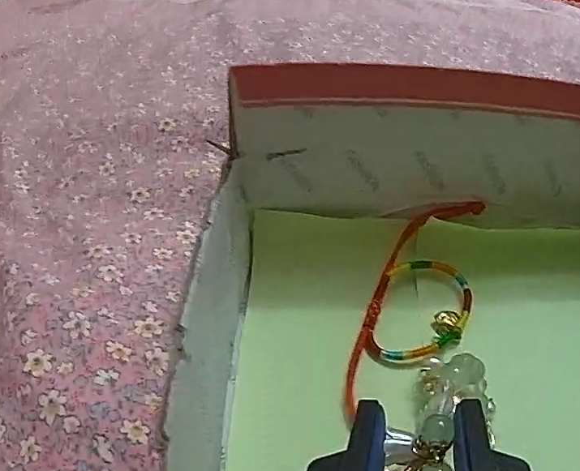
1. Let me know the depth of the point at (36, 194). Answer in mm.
Around 289 millimeters.
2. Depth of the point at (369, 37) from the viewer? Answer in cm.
About 43.3 centimeters.
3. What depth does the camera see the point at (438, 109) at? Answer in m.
Approximately 0.170 meters.
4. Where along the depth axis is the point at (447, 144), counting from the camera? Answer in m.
Its depth is about 0.180 meters.
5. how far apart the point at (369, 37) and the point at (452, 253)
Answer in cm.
30.3 centimeters
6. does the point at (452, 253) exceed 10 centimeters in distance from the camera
Yes
